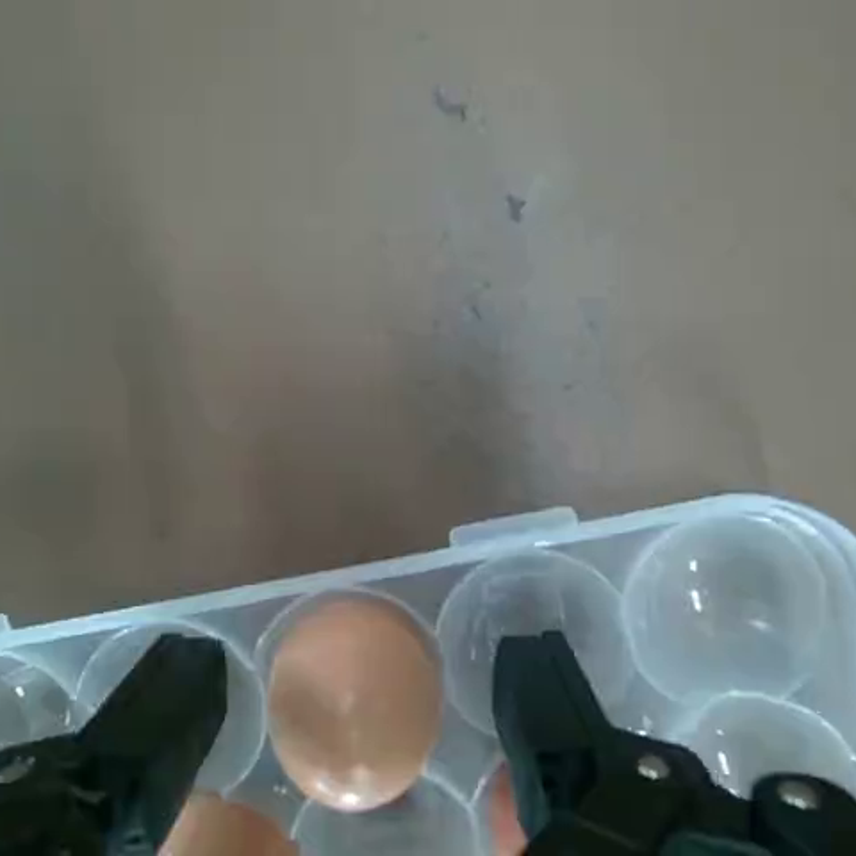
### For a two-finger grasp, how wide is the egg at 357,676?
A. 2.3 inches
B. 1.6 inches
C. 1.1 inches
B. 1.6 inches

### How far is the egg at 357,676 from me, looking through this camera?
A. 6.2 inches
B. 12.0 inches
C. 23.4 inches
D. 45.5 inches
A. 6.2 inches

